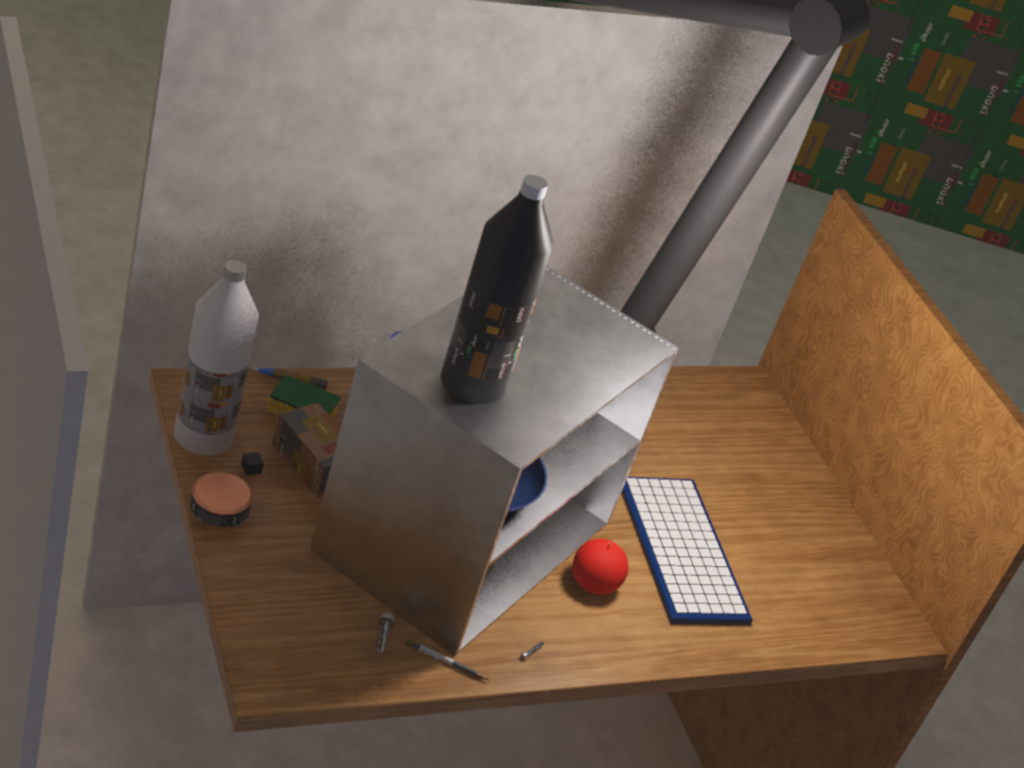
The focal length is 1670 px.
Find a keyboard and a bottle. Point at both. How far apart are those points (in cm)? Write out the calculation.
Keyboard: pixel (684, 552), depth: about 252.4 cm
Bottle: pixel (216, 364), depth: about 234.2 cm
Offset across the image: about 73.1 cm
Depth offset = 252.4 - 234.2 = 18.2 cm
Straight-line distance = sqrt(offset across the image^2 + depth offset^2) = sqrt(73.1^2 + 18.2^2) = 75.3 cm
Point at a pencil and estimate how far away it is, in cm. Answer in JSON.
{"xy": [445, 659], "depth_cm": 224.5}
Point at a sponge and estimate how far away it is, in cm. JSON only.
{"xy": [300, 397], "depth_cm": 255.0}
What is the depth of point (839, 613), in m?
2.53
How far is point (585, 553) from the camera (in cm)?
239.6
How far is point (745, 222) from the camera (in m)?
2.99
